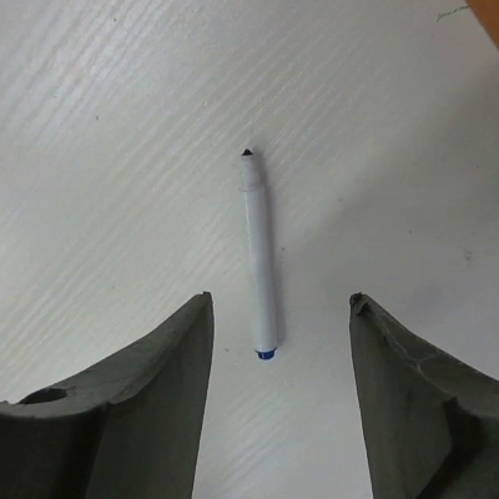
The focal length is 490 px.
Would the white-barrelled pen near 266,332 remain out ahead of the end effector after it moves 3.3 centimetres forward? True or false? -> False
